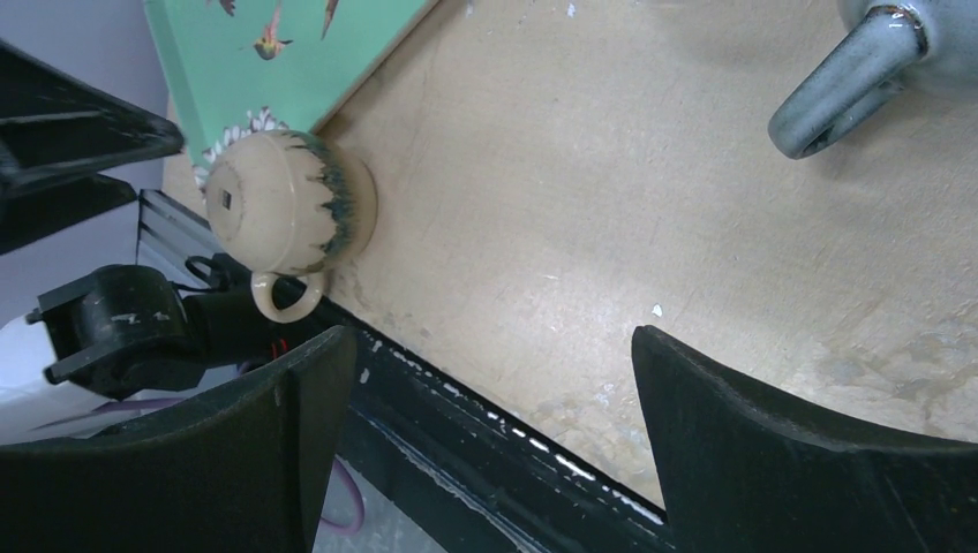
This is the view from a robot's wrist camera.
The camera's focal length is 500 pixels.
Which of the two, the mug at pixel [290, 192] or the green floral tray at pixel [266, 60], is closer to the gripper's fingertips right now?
mug
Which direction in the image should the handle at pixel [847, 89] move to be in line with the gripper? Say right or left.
left
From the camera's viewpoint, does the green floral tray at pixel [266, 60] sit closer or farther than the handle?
farther
